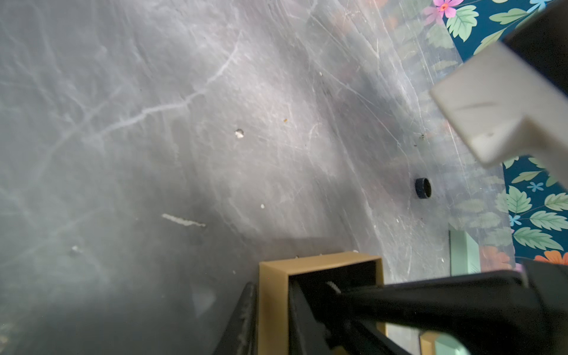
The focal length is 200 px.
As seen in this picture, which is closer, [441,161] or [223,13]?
[223,13]

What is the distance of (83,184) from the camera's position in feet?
0.236

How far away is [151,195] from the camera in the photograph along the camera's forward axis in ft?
0.272

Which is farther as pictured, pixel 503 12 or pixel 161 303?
pixel 503 12

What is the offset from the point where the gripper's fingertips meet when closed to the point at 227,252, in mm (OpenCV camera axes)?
(-23, -17, 2)

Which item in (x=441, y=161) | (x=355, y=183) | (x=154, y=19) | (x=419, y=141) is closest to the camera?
(x=154, y=19)

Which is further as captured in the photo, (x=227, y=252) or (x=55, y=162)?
(x=227, y=252)

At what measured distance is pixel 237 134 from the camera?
0.357ft

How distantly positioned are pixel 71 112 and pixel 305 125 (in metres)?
0.117

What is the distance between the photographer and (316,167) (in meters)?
0.139

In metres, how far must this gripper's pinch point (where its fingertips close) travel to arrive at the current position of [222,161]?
0.065

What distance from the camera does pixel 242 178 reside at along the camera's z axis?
0.350ft

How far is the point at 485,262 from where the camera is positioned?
1.075 ft

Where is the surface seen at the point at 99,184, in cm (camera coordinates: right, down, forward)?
(-6.5, 0.2, 7.4)

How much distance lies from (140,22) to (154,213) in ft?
0.267

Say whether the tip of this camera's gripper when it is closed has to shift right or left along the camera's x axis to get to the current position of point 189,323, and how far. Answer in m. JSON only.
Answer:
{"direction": "left", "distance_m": 0.036}

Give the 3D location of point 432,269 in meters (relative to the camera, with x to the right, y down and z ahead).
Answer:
(0.172, 0.093, 0.217)

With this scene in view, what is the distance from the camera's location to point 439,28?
0.387 meters

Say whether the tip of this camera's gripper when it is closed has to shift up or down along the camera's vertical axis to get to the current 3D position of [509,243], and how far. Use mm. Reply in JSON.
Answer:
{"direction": "down", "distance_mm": 89}

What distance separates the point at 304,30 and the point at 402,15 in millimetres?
232

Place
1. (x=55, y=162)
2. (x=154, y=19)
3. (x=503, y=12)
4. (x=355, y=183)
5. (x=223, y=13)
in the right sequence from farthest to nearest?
1. (x=503, y=12)
2. (x=355, y=183)
3. (x=223, y=13)
4. (x=154, y=19)
5. (x=55, y=162)

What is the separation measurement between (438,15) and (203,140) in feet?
1.820

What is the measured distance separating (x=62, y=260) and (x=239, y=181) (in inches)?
2.71

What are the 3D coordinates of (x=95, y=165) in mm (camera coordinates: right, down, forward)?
(-66, -4, 75)

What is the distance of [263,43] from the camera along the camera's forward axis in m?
0.129

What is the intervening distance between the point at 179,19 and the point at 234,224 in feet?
0.330

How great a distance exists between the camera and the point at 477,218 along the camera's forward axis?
34.0cm
